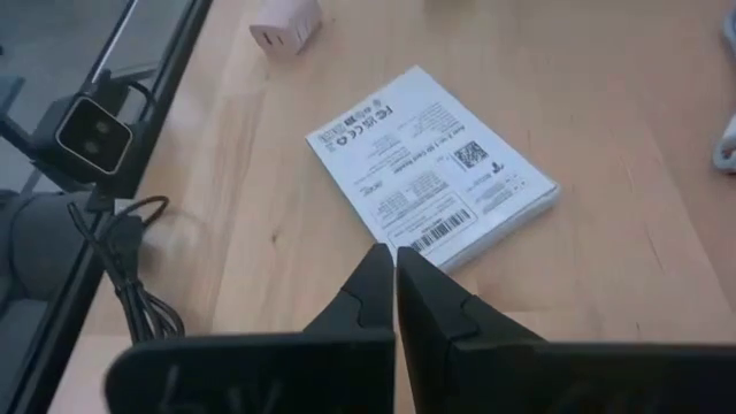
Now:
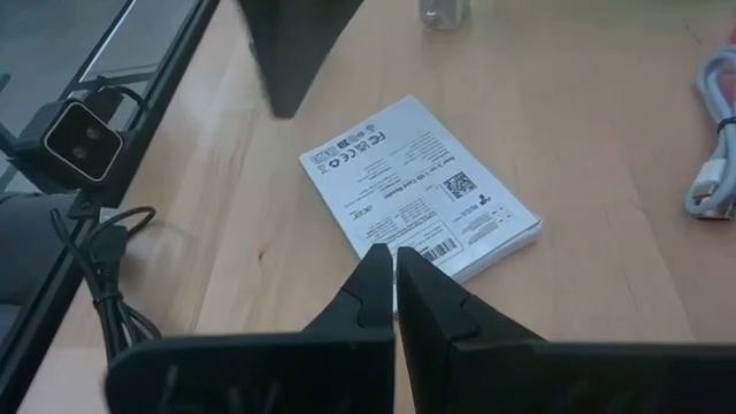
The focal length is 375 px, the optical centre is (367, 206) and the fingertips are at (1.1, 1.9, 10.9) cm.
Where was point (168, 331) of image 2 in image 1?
[188, 316]
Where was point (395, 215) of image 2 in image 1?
[406, 189]
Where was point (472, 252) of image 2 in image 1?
[486, 222]
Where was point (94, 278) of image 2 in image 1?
[114, 268]
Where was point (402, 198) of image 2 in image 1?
[413, 172]
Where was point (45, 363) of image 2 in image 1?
[76, 350]
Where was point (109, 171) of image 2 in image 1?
[122, 164]
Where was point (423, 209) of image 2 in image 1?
[435, 181]
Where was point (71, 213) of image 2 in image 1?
[89, 207]
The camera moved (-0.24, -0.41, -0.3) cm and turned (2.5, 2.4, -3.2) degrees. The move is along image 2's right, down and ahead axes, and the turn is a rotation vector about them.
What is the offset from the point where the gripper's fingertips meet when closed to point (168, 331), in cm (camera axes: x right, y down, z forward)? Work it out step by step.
Match in image 1: (188, 316)
Lens distortion: small
With the camera's turn undone = (188, 316) rotated by (-2.5, -2.4, 3.2) degrees = (159, 326)
Parallax in x = 159 - 168 = -9 px, too small to triangulate
Depth by eye ≈ 20.1 cm
Right of the camera ≈ -10.8 cm
Down from the camera ≈ 6.8 cm
Offset = (right, down, depth) - fingertips = (-10.8, 6.8, 20.1) - (1.1, 1.9, 10.9) = (-11.9, 4.9, 9.2) cm
Would the fingertips close on that exact spot? no
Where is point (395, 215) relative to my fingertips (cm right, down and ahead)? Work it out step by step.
Match in image 1: (406, 189)
Lens distortion: small
With the camera's turn undone = (406, 189) rotated by (-2.5, -2.4, 3.2) degrees = (391, 207)
Parallax in y = 207 - 215 = -8 px, too small to triangulate
Depth by eye ≈ 19.5 cm
Right of the camera = (x - centre x) * depth / focal length = (395 - 367) * 19.5 / 375 = 1.5 cm
Down from the camera = (y - centre y) * depth / focal length = (215 - 206) * 19.5 / 375 = 0.5 cm
Offset = (right, down, depth) - fingertips = (1.5, 0.5, 19.5) - (1.1, 1.9, 10.9) = (0.4, -1.4, 8.6) cm
Would the fingertips close on that exact spot? no
